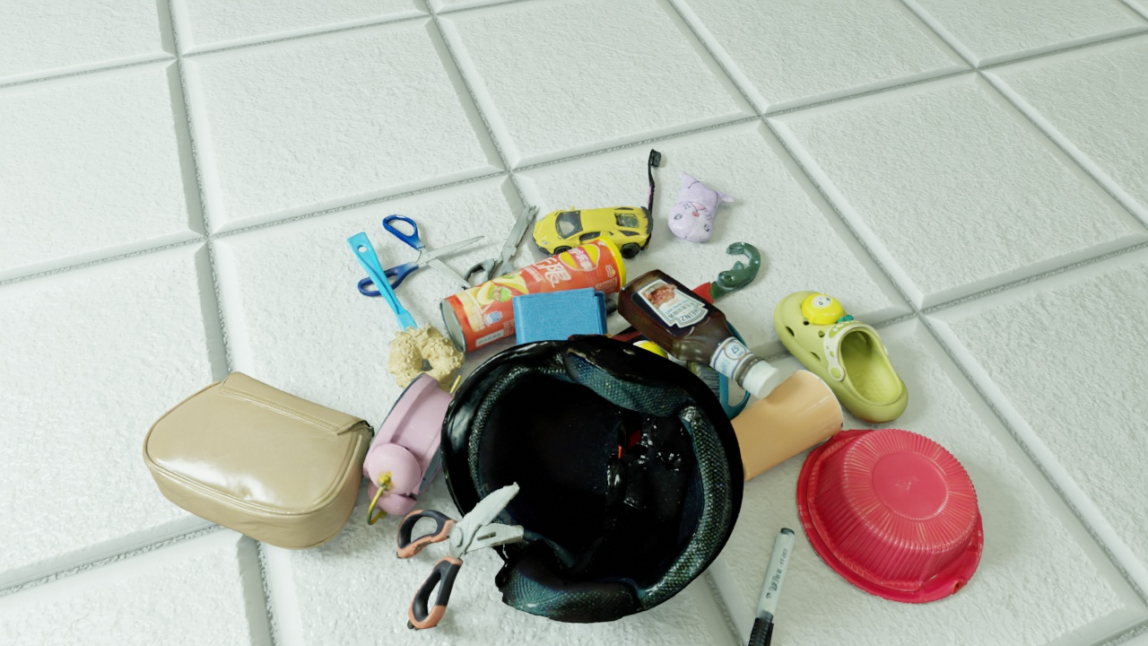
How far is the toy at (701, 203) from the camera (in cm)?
108.4
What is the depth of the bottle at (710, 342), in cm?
88.7
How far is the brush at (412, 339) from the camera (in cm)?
95.2
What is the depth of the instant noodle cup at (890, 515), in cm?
83.0
